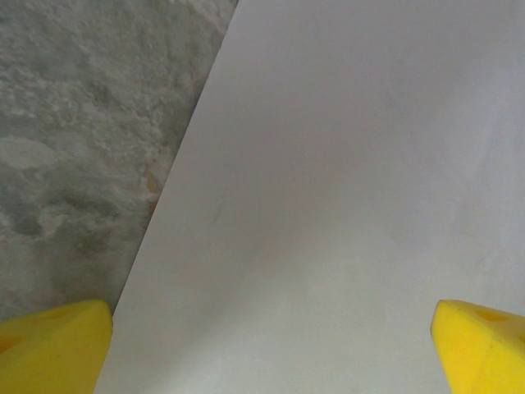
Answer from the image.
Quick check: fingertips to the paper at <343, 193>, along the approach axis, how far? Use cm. 2.5 centimetres
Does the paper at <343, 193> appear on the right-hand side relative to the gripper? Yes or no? yes
